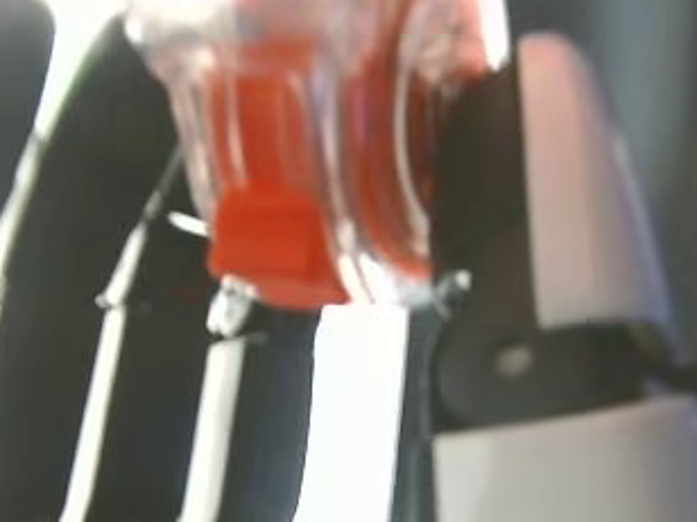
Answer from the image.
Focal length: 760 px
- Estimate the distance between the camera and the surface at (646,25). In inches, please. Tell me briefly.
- Close to 22.2 inches.
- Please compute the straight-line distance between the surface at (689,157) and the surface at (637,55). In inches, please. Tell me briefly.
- Looks like 3.4 inches.
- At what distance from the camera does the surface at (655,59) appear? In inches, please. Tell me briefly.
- Estimated at 22.4 inches.
